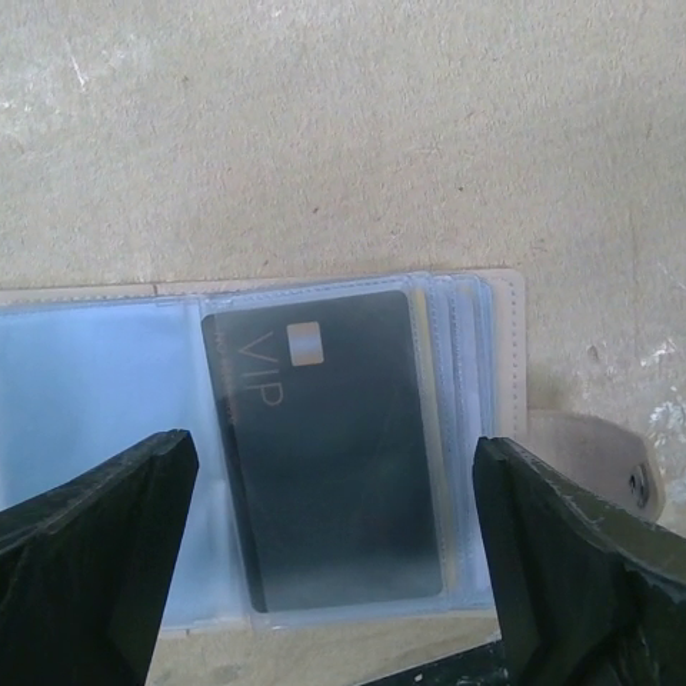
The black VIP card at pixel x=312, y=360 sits 16.1cm from the camera.
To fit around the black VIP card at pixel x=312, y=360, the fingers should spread 5.3cm.
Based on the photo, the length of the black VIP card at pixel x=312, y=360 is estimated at 8.4cm.
